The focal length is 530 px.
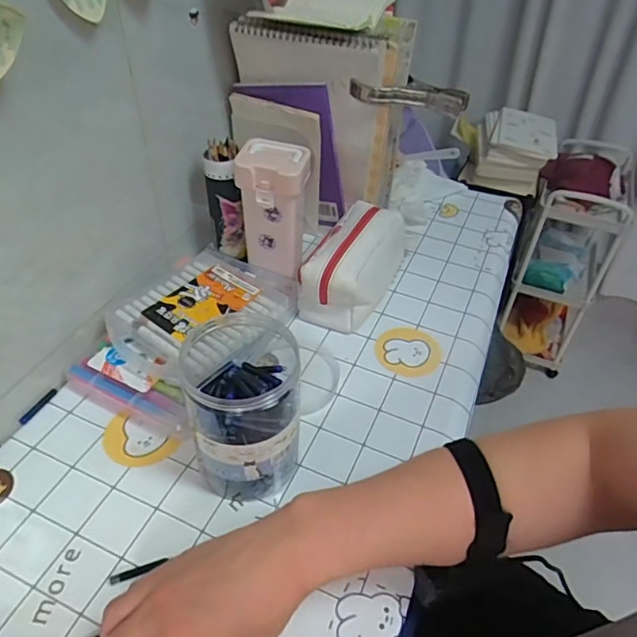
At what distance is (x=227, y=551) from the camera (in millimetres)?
364

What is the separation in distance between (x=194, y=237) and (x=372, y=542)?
0.51m

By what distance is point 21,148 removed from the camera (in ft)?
1.52

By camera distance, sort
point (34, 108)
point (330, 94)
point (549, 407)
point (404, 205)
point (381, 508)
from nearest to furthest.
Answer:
point (381, 508)
point (34, 108)
point (330, 94)
point (404, 205)
point (549, 407)

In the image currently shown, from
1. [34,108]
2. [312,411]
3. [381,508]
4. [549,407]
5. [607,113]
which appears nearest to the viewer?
[381,508]

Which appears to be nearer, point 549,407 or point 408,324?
point 408,324

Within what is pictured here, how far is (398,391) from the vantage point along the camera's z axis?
1.988ft

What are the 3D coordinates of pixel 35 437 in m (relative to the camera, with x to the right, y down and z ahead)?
(-0.288, 0.121, 0.540)

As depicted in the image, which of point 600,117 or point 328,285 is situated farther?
point 600,117

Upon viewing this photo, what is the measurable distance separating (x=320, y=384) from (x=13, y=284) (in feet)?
1.07

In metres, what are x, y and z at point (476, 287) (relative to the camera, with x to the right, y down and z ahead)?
(0.227, -0.044, 0.758)

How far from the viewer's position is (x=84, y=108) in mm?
518

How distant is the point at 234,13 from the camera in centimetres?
64.4

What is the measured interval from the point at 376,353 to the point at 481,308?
0.18 m

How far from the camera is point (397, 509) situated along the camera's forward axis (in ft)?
1.22

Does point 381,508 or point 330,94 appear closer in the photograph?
point 381,508

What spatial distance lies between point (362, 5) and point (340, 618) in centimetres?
75.9

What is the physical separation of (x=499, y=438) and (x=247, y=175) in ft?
1.33

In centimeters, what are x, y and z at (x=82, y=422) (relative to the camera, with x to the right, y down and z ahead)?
(-24.8, 10.9, 55.6)

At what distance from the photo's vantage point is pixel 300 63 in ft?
2.20

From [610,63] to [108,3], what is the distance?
212.1cm

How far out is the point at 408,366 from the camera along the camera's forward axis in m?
0.64

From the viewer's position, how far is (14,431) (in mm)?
543
